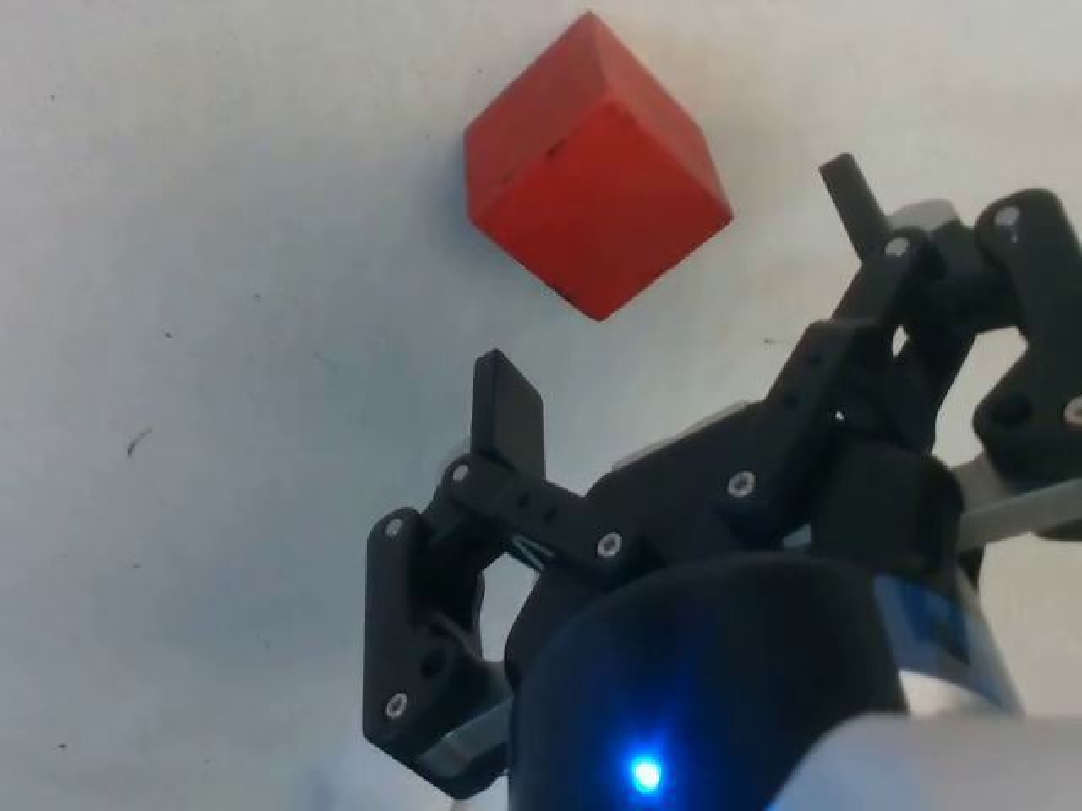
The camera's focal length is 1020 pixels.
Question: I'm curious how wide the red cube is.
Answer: 68 millimetres

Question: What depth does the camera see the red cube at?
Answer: 250 millimetres

